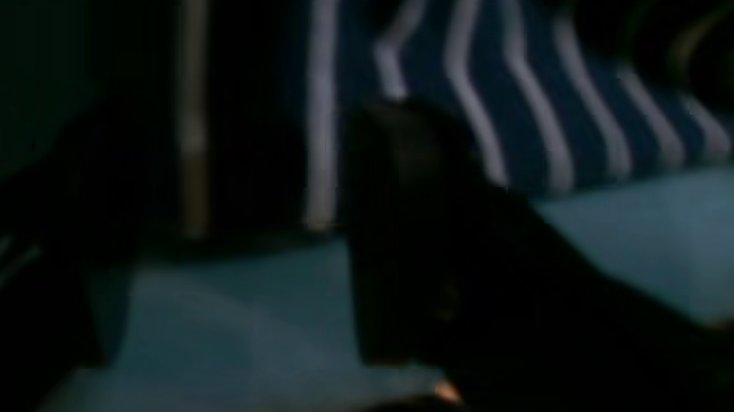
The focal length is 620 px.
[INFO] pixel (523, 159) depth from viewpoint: 6.7 inches
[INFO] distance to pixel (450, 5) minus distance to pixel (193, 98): 1.5 inches
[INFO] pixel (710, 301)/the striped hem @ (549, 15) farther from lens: pixel (710, 301)
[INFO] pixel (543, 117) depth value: 6.8 inches
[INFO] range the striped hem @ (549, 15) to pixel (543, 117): 1.1 inches
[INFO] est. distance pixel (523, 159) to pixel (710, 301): 5.0 inches
